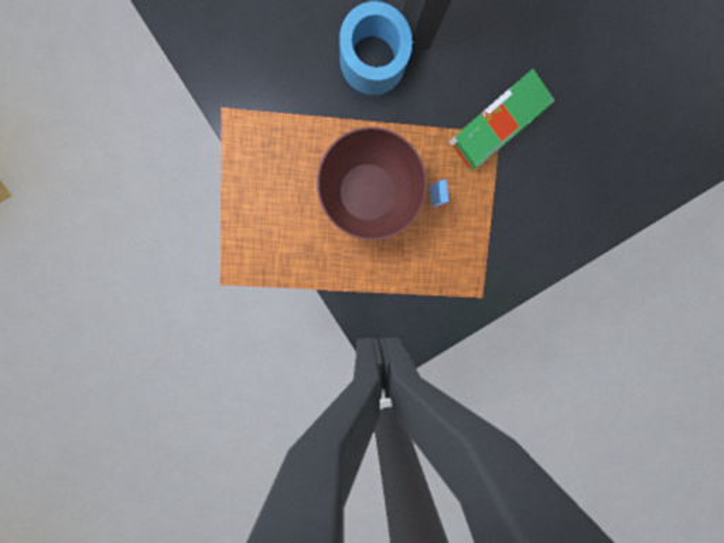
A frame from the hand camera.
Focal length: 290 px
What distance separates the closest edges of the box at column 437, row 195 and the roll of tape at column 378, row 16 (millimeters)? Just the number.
177

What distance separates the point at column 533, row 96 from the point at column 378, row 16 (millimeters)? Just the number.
287

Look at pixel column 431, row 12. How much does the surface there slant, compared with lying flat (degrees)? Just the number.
90

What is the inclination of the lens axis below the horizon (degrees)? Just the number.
83

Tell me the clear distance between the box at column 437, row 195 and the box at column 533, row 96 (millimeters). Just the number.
66

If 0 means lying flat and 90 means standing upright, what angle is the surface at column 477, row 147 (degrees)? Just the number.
0

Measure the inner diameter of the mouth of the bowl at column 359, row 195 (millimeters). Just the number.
161

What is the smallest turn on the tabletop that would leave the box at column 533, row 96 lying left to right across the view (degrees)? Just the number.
41

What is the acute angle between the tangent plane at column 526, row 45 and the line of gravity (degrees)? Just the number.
90

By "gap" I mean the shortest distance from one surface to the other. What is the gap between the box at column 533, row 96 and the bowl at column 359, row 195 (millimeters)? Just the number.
94

